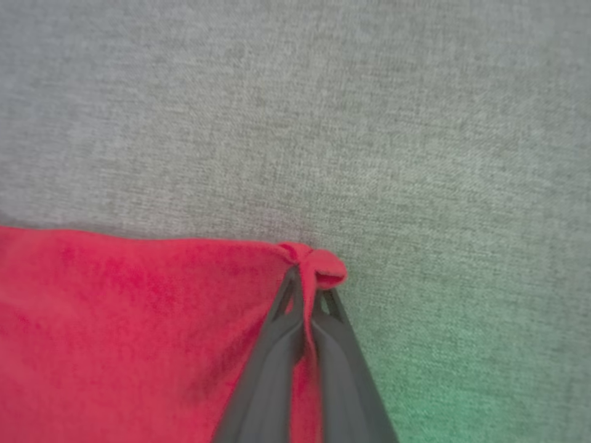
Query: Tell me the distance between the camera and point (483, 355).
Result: It's roughly 0.089 meters from the lens.
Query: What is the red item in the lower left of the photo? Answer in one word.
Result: Cloth
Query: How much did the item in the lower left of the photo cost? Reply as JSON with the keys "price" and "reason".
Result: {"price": null, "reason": "The photo does not show what it cost."}
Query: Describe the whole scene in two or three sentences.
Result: A bright red cloth lies on a grey woven surface that looks greenish toward the lower right. Dark gripper fingers reach in from the bottom edge and meet at a bunched-up part of the cloth near the middle.
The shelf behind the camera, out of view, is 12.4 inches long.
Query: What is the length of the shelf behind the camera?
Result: 12.4 inches
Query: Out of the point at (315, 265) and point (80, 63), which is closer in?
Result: The nearer one is the point at (315, 265).
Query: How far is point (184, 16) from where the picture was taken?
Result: It's about 0.112 meters away.
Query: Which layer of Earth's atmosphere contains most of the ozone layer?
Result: The stratosphere contains most of the ozone layer.
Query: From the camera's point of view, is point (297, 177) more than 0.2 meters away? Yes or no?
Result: No.
